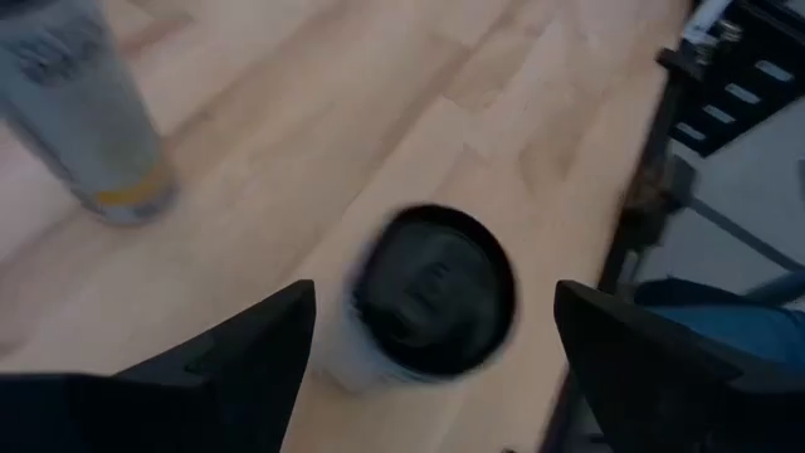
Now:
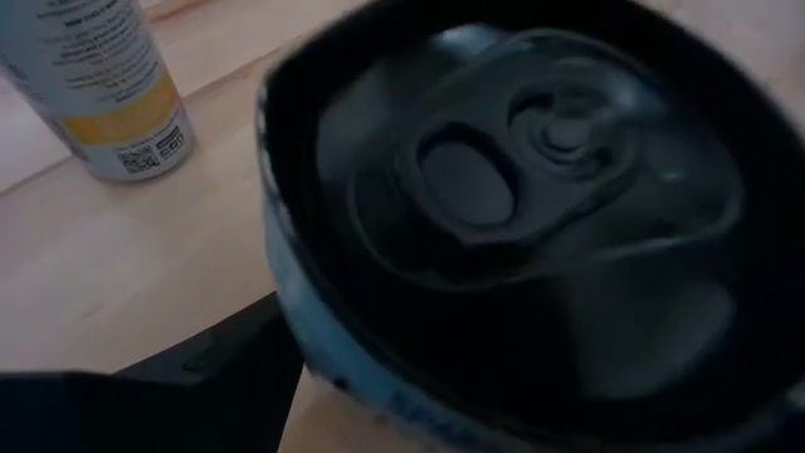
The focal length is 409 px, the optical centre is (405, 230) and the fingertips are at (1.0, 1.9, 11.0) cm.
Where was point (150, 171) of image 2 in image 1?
[148, 216]
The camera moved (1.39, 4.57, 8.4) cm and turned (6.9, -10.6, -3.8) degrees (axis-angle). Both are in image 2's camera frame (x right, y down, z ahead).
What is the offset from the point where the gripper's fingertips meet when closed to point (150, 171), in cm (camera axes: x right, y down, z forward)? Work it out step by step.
Match in image 1: (148, 216)
Lens distortion: small
Without the rotation = (148, 216) rotated by (-6.9, 10.6, 3.8) degrees = (243, 251)
Disparity in x = 243 - 150 = 93 px
Pixels from centre = 243 - 405 = -162 px
Depth = (focal length * move right - pixels from centre * move ahead) / disparity = (409 * 1.39 - (-162) * 8.4) / 93 = (568.51 - (-1360.8)) / 93 = 1929.31 / 93 = 20.7 cm
Right of the camera = (x - centre x) * depth / focal length = (150 - 405) * 20.7 / 409 = -12.9 cm
Down from the camera = (y - centre y) * depth / focal length = (171 - 230) * 20.7 / 409 = -3.0 cm
From the fingertips = (right, down, depth) - fingertips = (-12.9, -3.0, 20.7) - (1.0, 1.9, 11.0) = (-13.9, -4.9, 9.7) cm
Between the fingers? no
